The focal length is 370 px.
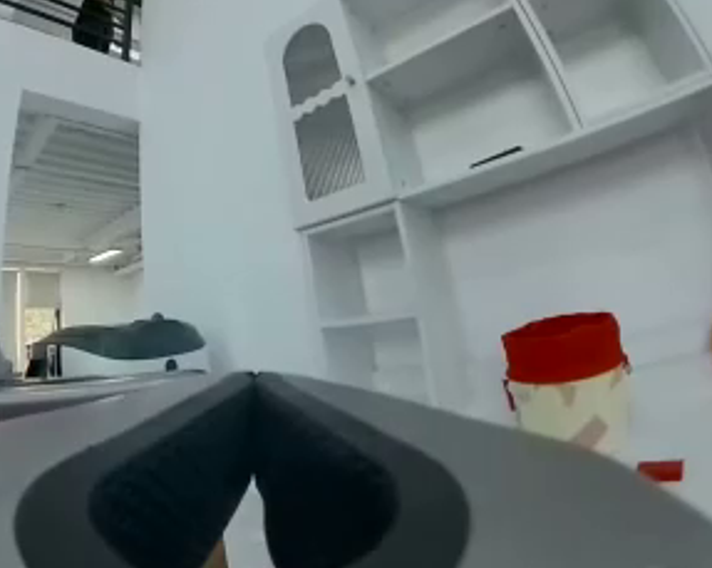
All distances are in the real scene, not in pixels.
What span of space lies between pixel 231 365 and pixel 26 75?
1772 mm

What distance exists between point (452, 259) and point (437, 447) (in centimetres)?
92.1

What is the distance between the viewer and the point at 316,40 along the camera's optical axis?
84.9cm

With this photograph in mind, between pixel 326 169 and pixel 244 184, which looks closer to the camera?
pixel 326 169

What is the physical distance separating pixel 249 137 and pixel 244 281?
1.823 ft

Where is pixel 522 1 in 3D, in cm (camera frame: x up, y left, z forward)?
(53.1, -36.7, 60.9)

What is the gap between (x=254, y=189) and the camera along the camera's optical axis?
131.0 centimetres

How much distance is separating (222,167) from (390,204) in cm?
90.8

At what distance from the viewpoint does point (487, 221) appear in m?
0.92

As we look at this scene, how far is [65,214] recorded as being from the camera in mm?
3153

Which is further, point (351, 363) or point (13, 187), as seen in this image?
point (13, 187)

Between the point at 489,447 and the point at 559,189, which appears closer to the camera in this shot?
the point at 489,447

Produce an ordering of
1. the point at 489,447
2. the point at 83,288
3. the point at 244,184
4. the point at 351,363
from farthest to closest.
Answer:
1. the point at 83,288
2. the point at 244,184
3. the point at 351,363
4. the point at 489,447

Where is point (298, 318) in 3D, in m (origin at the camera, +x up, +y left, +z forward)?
(-0.115, 0.180, 1.228)

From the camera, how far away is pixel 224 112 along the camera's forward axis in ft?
4.55

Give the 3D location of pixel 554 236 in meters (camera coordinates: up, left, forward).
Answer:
(0.089, -0.455, 0.847)

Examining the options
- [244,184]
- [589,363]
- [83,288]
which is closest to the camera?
[589,363]

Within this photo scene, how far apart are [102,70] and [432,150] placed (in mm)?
1962

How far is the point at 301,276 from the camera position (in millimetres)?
1215

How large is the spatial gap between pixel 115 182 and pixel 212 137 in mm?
1989

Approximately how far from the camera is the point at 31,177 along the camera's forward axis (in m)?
2.23

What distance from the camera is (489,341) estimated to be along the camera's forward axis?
3.092 feet

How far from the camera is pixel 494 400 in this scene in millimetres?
945
